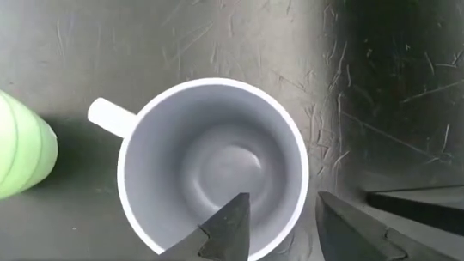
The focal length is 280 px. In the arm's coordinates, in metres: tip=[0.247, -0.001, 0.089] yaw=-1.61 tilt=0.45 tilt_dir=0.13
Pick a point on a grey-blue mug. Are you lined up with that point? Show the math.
Grey-blue mug: at (211, 163)
Spot straight below the gripper: (280, 189)
Gap right in the picture ~ -0.053 m
Gap up in the picture ~ 0.020 m
Picture right, in the arm's axes = (cos(yaw), sin(yaw)) = (cos(-1.61), sin(-1.61)) = (-0.039, -0.999)
Picture up, in the arm's axes = (-sin(yaw), cos(yaw)) = (0.999, -0.039)
Move = gap right * picture right + gap up * picture up = -0.053 * (-0.039, -0.999) + 0.020 * (0.999, -0.039) = (0.022, 0.052) m
Target = tip + move = (0.247, -0.001) + (0.022, 0.052) = (0.269, 0.051) m
Length of the move = sqrt(0.022**2 + 0.052**2) = 0.056 m
Lined up (within 0.02 m)? 0.056 >= 0.02, so no
